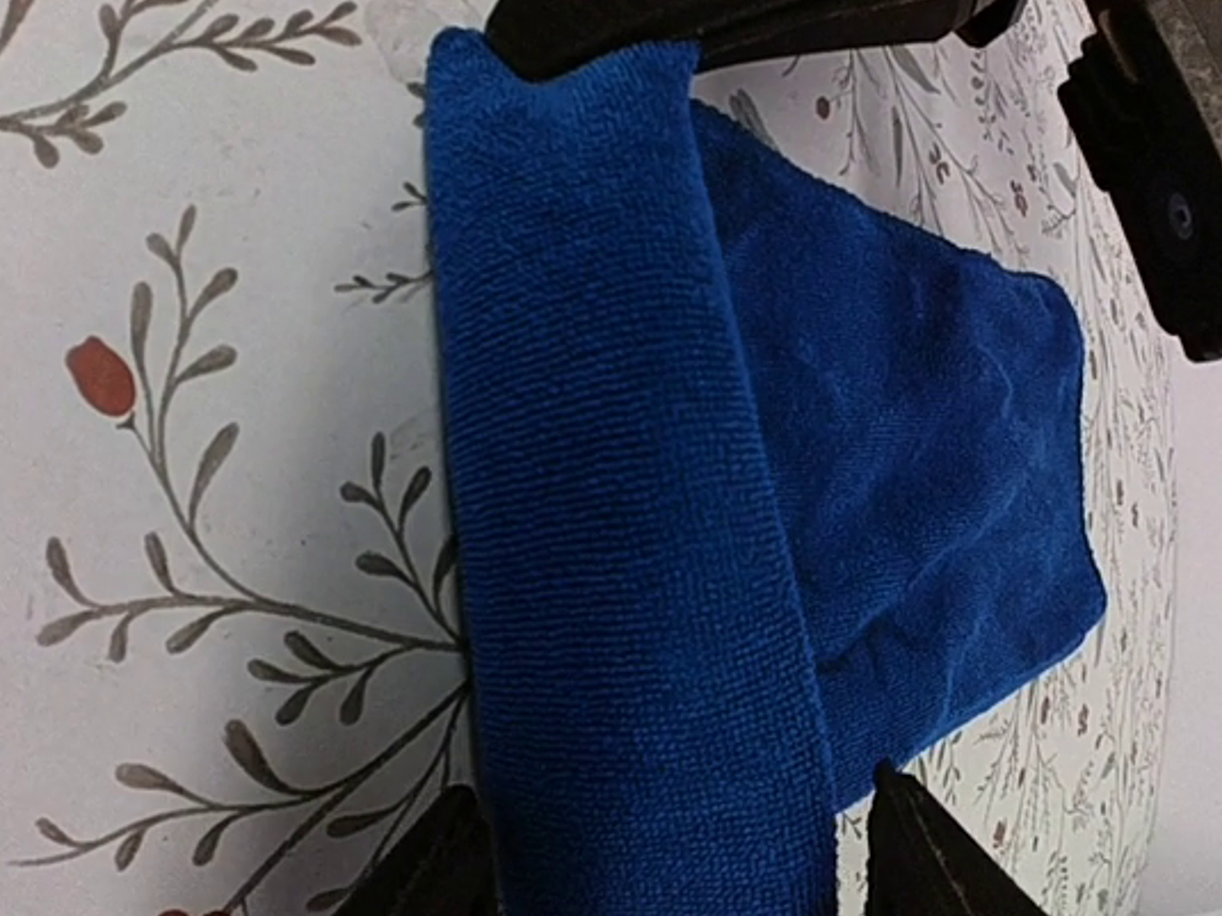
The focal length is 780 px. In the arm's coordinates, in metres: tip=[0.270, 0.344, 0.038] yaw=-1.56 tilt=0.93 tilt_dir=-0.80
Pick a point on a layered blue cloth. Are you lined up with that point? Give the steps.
Layered blue cloth: at (837, 368)
Where the gripper would land if lowered straight down: (680, 816)
Gap right in the image ≈ 0.065 m
Gap up in the image ≈ 0.071 m
Image right, in the arm's axes = (cos(yaw), sin(yaw)) = (cos(-1.56), sin(-1.56)) = (0.011, -1.000)
Image up, in the arm's axes = (-sin(yaw), cos(yaw)) = (1.000, 0.011)
Move = gap right × image right + gap up × image up = 0.065 × (0.011, -1.000) + 0.071 × (1.000, 0.011) = (0.072, -0.064) m
New position = tip + move = (0.270, 0.344) + (0.072, -0.064) = (0.342, 0.280) m
Distance to move = √(0.072² + (-0.064)²) = 0.096 m
Lined up (within 0.02 m)? 0.096 ≥ 0.02, so no
